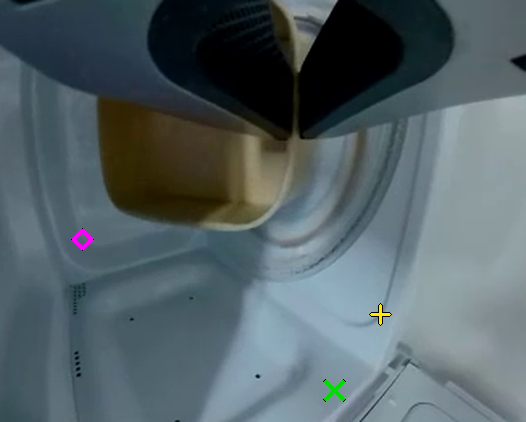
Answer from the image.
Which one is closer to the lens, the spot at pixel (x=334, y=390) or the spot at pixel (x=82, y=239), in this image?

spot at pixel (x=334, y=390)

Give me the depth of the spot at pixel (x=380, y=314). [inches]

5.0

